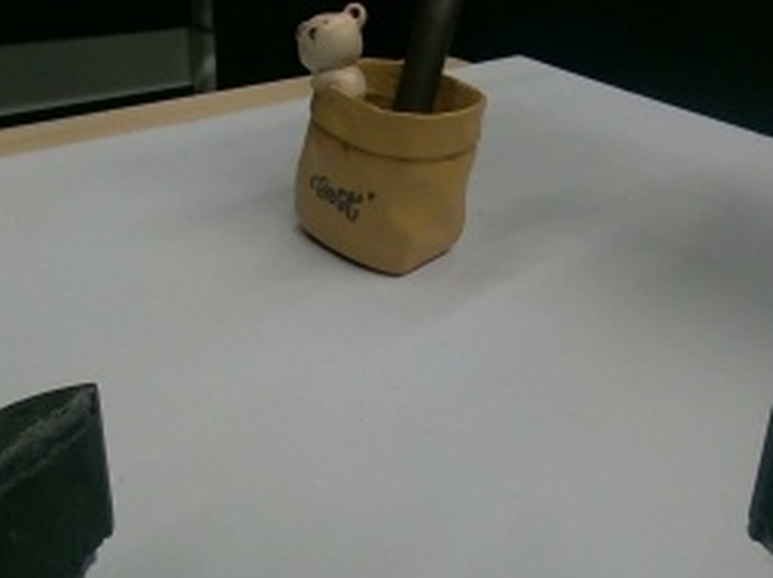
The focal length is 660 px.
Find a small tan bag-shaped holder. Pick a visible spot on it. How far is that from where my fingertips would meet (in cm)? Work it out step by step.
Where the fingertips would meet: pixel (431, 402), depth ≈ 11.2 cm
Small tan bag-shaped holder: pixel (388, 159), depth ≈ 27.7 cm
Ahead = object depth - fingertip depth = 27.7 - 11.2 = 16.5 cm
Right of the fingertips ≈ -0.2 cm
Down from the fingertips ≈ -9.3 cm
Total distance = sqrt(ahead^2 + right^2 + down^2) = sqrt(16.5^2 + (-0.2)^2 + (-9.3)^2) = 18.9 cm
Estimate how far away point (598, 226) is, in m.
0.382
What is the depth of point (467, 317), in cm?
29.1
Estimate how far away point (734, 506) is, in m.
0.220
